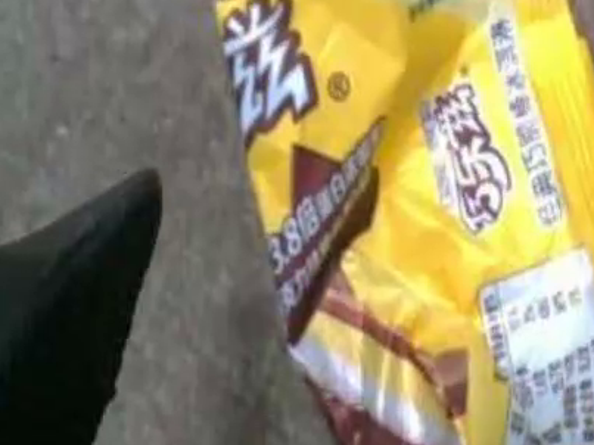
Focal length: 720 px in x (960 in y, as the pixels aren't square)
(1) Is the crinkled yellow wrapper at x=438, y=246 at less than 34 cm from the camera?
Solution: Yes
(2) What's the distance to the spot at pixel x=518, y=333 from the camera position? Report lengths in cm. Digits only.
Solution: 13.5
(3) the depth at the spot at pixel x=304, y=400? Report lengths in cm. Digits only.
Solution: 16.3
